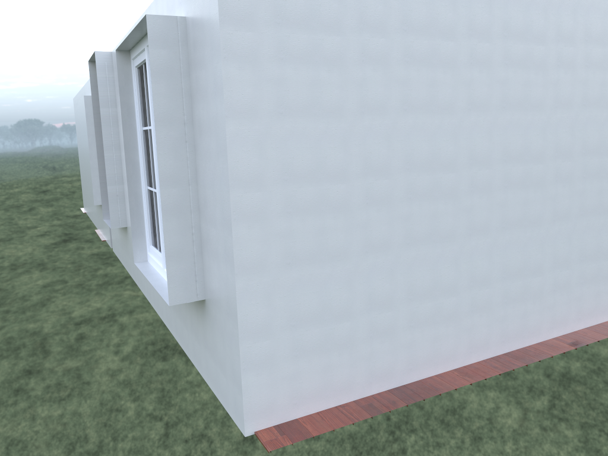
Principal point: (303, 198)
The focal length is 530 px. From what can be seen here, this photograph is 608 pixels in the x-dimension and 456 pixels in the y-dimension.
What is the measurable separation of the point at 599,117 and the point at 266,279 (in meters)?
3.29

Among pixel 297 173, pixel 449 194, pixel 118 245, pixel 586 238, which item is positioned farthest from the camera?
pixel 118 245

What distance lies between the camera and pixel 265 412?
3.33m

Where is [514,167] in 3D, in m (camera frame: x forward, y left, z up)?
(4.13, -1.65, 0.24)

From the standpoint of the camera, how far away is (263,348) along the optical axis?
10.8 feet

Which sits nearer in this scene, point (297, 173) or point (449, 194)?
point (297, 173)

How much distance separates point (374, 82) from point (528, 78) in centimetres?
145

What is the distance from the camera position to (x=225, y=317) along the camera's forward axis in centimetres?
342

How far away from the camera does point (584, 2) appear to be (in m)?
4.31

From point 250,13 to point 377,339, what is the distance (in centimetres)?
230

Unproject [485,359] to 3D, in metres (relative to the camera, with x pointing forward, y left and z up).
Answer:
(4.18, -1.45, -1.28)

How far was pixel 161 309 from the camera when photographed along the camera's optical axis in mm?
5414

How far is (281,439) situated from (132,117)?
3148 mm

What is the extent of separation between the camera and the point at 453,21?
12.2 ft

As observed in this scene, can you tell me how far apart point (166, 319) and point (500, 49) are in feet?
12.8

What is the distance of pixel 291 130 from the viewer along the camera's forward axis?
3.23m

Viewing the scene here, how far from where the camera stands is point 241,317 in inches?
126

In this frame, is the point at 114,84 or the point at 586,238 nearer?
the point at 586,238

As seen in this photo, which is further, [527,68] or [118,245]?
[118,245]

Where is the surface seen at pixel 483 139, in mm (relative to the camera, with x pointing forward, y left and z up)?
(3955, -1351, 442)

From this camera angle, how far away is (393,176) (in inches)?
142

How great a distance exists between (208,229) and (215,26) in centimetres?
133

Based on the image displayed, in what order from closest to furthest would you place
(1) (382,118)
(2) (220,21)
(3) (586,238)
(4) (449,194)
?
(2) (220,21) < (1) (382,118) < (4) (449,194) < (3) (586,238)
